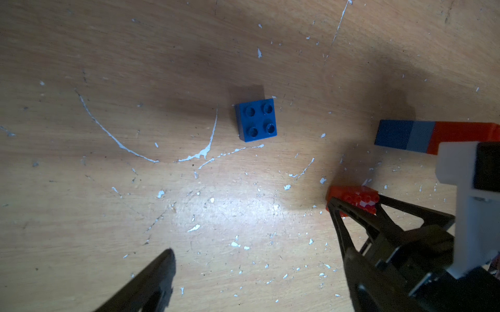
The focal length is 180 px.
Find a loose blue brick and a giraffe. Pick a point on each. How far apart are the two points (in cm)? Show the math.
Loose blue brick: at (255, 120), depth ≈ 15.3 cm
Giraffe: at (433, 136), depth ≈ 17.7 cm
Gap in the image plane ≈ 18.0 cm
Depth gap = 17.7 - 15.3 = 2.4 cm
Total distance = √(gap in the image plane² + depth gap²) = √(18.0² + 2.4²) = 18.2 cm
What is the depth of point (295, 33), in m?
0.170
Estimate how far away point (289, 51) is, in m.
0.171
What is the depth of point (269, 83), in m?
0.171
